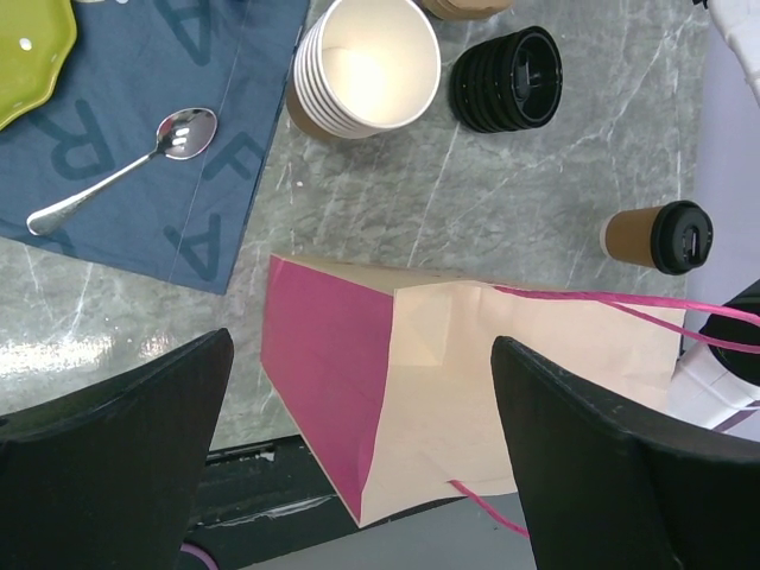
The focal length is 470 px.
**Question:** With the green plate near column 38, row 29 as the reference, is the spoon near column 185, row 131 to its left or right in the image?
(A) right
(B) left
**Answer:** A

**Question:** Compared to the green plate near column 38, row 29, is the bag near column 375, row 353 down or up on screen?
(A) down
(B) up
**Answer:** A

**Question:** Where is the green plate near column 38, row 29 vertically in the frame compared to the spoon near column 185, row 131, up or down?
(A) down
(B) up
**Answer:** B

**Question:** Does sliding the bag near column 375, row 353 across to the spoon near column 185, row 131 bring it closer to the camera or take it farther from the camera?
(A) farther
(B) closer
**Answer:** A

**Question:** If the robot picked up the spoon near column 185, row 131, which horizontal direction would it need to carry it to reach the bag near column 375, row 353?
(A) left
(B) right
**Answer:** B

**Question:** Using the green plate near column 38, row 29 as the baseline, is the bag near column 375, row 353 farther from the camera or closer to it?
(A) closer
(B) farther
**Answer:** A

